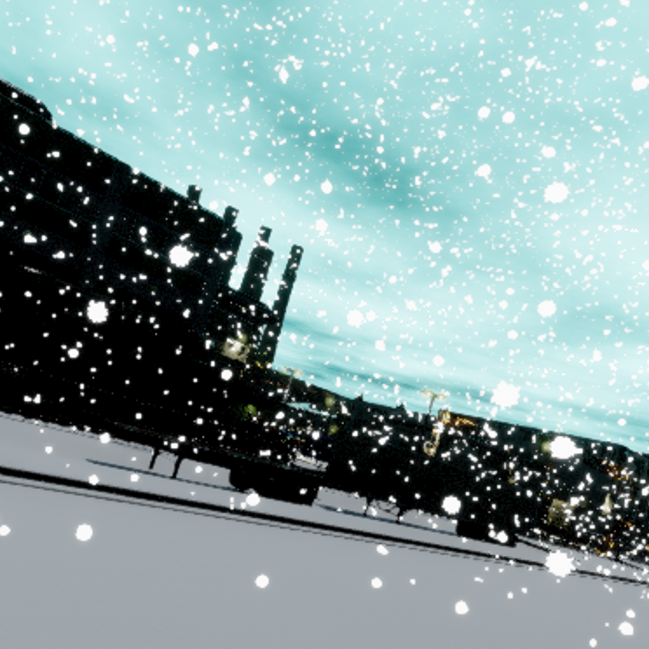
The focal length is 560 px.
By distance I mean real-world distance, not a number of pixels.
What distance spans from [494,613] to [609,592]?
17.4 meters

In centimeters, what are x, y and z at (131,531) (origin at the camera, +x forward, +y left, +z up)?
(1073, 400, -429)

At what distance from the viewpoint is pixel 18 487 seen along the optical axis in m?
11.2

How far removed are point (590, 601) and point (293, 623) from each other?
18.8m

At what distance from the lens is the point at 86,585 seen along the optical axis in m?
7.19

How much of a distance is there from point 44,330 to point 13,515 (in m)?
18.3

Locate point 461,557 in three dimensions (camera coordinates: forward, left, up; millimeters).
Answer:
(23302, -5561, -9821)

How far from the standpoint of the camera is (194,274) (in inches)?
1440

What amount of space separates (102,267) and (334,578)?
25745 mm

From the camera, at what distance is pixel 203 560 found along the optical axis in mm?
10325

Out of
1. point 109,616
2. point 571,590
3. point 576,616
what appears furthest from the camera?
point 571,590

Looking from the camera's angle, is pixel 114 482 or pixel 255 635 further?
pixel 114 482

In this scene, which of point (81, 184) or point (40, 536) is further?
point (81, 184)

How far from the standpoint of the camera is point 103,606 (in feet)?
22.0

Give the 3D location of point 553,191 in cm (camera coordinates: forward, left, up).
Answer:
(354, -129, 74)

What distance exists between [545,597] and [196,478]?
1379 centimetres

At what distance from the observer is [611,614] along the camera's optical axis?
2063cm

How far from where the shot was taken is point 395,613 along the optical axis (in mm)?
11178

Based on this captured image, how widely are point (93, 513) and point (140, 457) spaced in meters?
12.1

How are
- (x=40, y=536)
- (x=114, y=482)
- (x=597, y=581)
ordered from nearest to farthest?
(x=40, y=536) < (x=114, y=482) < (x=597, y=581)

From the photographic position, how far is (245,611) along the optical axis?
830cm

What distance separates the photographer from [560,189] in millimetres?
3536

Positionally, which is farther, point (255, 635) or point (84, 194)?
point (84, 194)
